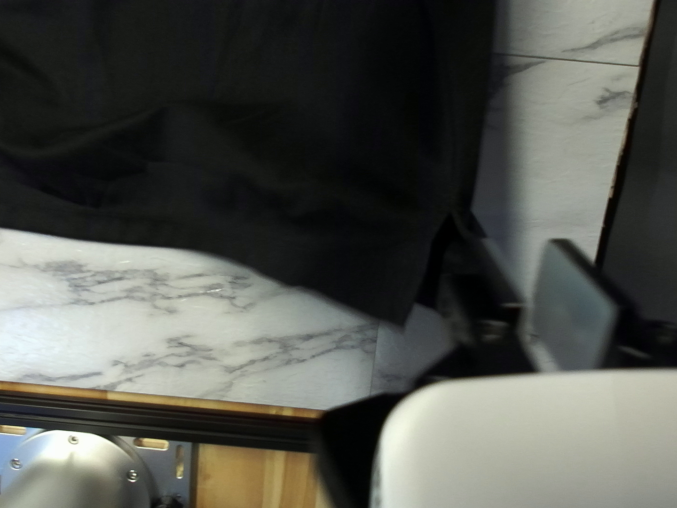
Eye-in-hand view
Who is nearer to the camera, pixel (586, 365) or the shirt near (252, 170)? Going with pixel (586, 365).
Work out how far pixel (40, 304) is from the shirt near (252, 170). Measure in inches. About 7.8 in, straight-line.
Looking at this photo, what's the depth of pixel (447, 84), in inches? Approximately 13.1 in.
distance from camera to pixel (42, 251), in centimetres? It's 36.2 cm away.
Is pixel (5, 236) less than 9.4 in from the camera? nope
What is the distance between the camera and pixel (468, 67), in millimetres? Somewhere near 329 mm.
